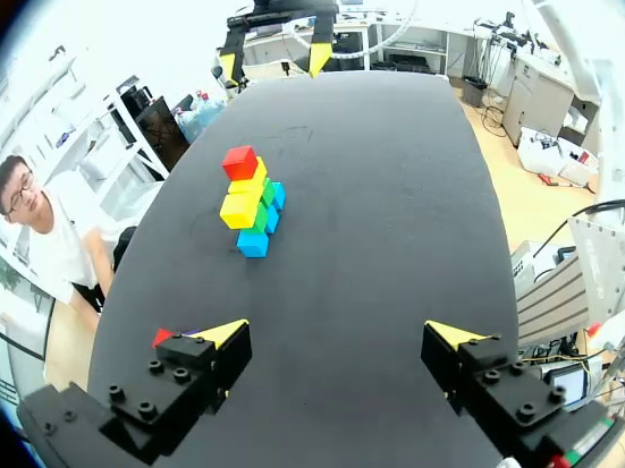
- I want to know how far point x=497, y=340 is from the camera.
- Approximately 62 millimetres
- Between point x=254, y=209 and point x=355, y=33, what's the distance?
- Approximately 2472 millimetres
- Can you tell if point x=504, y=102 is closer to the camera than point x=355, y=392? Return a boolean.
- False
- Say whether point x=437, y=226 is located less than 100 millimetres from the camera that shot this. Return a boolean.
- False
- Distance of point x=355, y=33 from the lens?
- Approximately 1714 millimetres
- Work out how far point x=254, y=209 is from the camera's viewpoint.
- Approximately 276 millimetres
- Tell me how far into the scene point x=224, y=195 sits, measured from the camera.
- Approximately 408 millimetres
